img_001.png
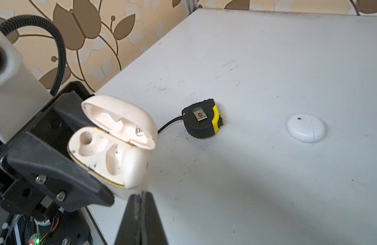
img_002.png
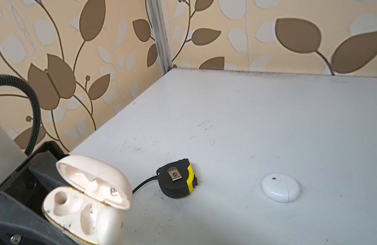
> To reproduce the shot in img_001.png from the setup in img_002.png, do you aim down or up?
Down.
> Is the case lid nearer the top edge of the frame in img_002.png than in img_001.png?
No.
